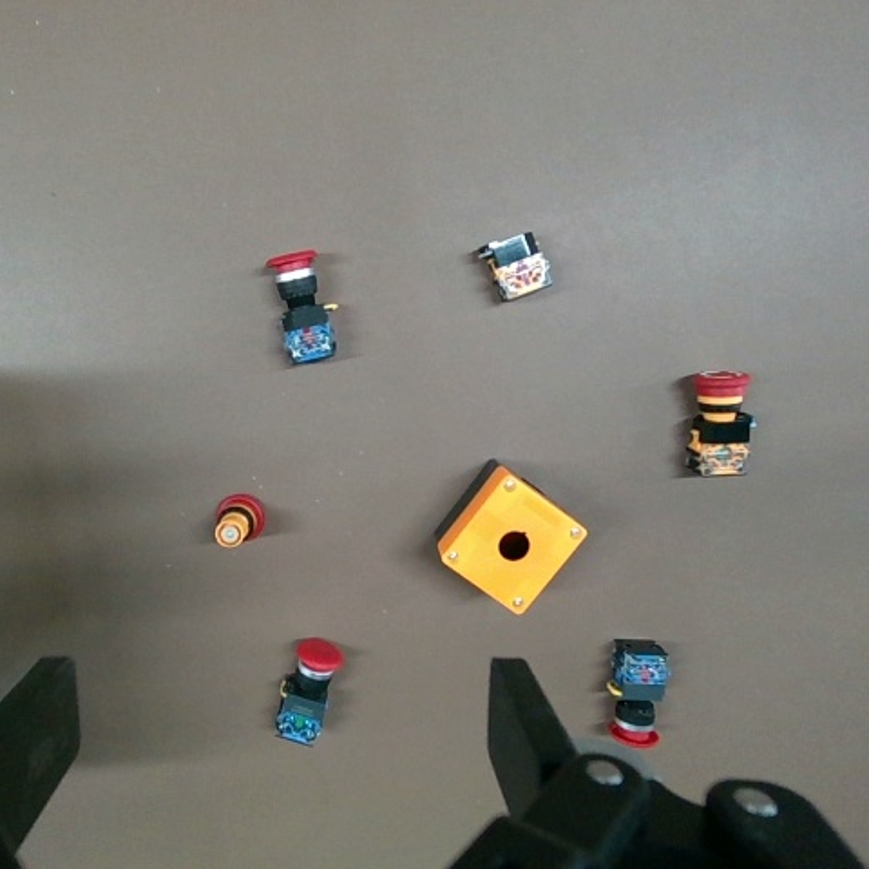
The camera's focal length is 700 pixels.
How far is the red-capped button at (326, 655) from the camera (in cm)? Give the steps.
Physical span ≈ 3.6 cm
Opposite edges: (297, 655), (343, 655)
Span in pixels = 343 - 297 = 46 px
Depth = focal length × physical span / span in pixels = 700 × 3.6 / 46 = 54.8 cm
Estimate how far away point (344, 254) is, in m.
0.520
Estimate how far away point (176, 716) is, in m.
0.590
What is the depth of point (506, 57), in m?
0.492
